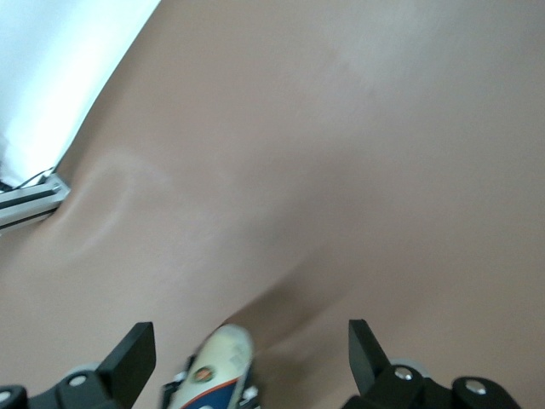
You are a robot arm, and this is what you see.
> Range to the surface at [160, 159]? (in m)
0.473
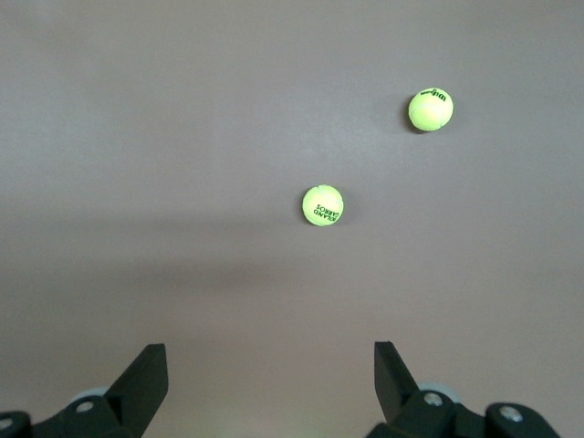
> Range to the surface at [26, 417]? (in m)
0.101
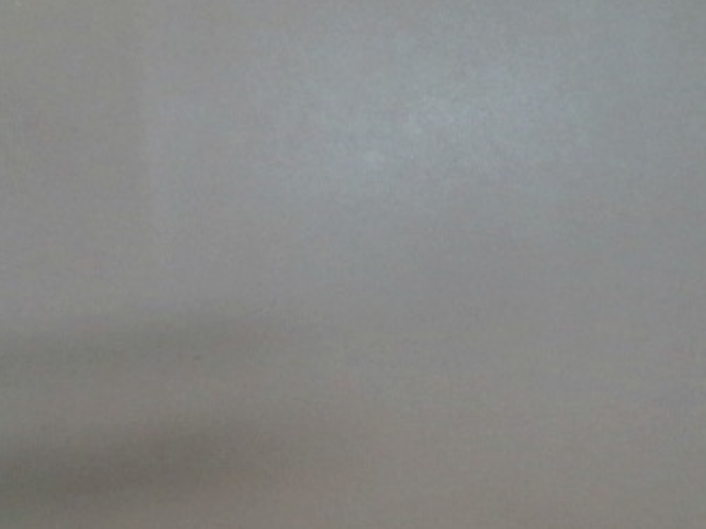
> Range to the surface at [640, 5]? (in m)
0.634
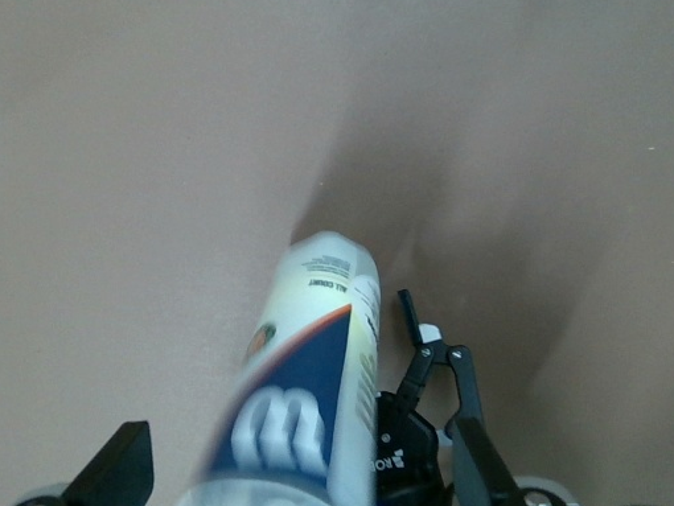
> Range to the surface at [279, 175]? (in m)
0.350
